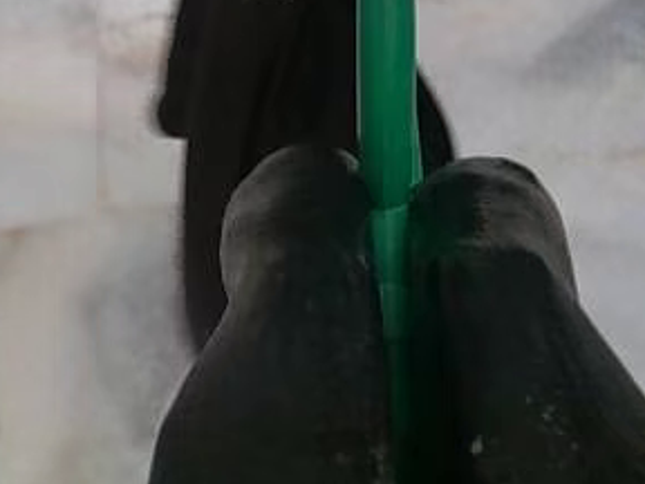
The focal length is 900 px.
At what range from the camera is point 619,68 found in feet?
2.872

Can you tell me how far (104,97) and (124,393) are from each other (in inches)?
11.04

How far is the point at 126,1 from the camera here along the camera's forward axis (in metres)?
0.884

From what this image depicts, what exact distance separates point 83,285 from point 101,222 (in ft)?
0.195

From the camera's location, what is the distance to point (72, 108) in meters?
0.855

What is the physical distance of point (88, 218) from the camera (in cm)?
82.7

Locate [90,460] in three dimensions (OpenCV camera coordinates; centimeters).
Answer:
(-19.8, 18.5, 77.8)

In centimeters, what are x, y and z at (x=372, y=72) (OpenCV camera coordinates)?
(0.5, -1.6, 8.7)

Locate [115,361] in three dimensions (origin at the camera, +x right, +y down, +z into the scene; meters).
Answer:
(-0.182, 0.105, 0.796)

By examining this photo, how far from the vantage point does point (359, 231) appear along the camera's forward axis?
8.5 cm

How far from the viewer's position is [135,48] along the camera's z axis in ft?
2.858

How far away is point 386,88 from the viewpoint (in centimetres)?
8.7

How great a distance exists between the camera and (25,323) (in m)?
0.802

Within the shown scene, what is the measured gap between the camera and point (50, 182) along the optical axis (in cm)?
83.5
